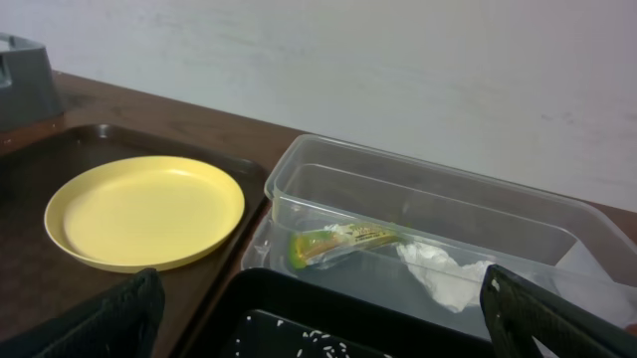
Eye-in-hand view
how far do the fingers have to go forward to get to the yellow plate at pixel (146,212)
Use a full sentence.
Measured along the approach axis, the fingertips are short of the yellow plate at pixel (146,212) by 226 millimeters.
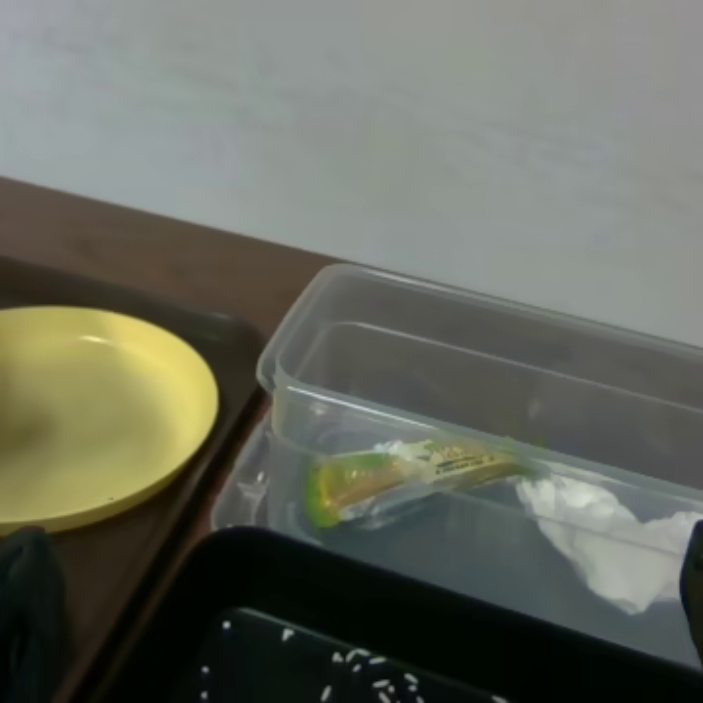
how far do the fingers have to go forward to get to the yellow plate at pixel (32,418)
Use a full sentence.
Measured along the approach axis, the fingertips are short of the yellow plate at pixel (32,418) by 225 millimeters.
